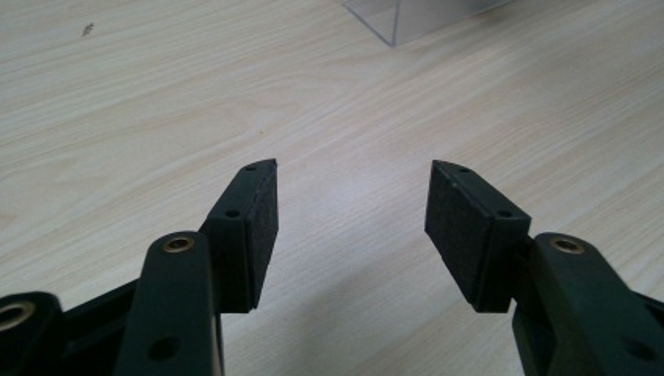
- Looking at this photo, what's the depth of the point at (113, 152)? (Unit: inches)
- 6.8 inches
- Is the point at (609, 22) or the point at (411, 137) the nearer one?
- the point at (411, 137)
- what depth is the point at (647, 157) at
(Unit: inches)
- 6.4 inches
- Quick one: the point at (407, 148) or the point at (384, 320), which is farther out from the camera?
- the point at (407, 148)
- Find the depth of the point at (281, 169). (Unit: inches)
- 6.5 inches
